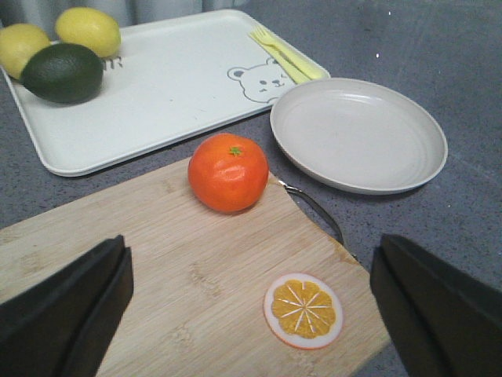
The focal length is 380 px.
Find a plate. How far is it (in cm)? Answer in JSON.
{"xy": [354, 133], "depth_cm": 46.6}
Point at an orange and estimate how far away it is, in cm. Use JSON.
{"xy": [229, 165], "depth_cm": 32.2}
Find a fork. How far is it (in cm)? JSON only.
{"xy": [260, 34], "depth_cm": 61.0}
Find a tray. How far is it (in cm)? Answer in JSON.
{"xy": [183, 78], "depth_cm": 51.9}
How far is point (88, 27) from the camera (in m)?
0.488
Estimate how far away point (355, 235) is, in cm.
36.3
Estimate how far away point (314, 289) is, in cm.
29.8
